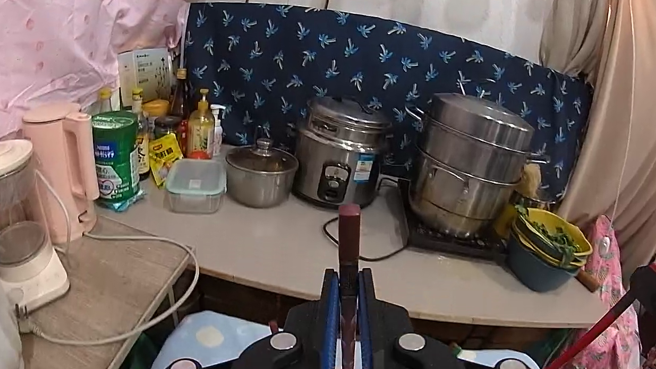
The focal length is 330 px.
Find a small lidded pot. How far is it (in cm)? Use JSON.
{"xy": [262, 172], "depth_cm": 75.8}
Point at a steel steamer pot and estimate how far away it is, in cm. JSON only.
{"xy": [474, 168], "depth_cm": 69.6}
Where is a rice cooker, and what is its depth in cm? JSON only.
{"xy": [339, 161], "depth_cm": 80.0}
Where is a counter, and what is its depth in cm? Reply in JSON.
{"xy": [294, 251], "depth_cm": 67.9}
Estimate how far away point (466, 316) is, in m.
0.595
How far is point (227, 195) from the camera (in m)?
0.827
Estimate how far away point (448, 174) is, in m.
0.721
